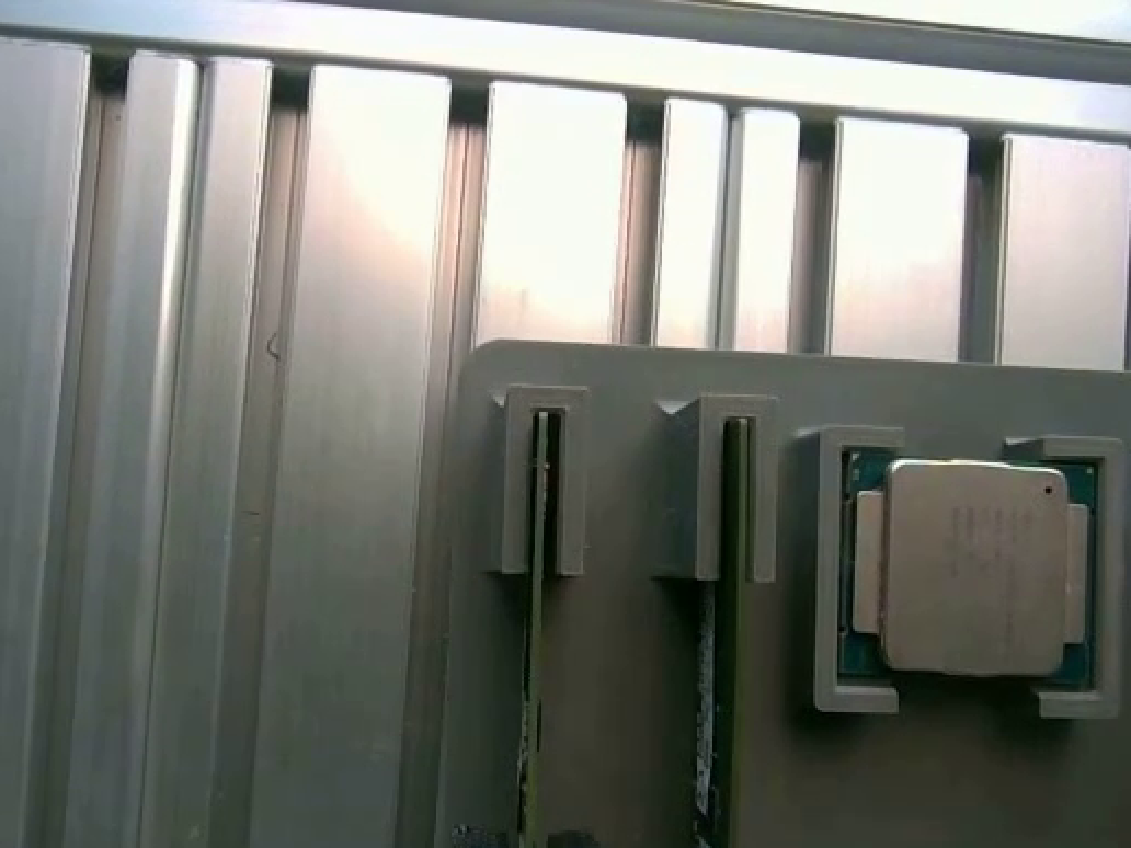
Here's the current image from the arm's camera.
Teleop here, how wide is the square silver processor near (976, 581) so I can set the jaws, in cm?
approx. 3.8 cm
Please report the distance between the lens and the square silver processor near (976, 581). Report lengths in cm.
approx. 17.2 cm
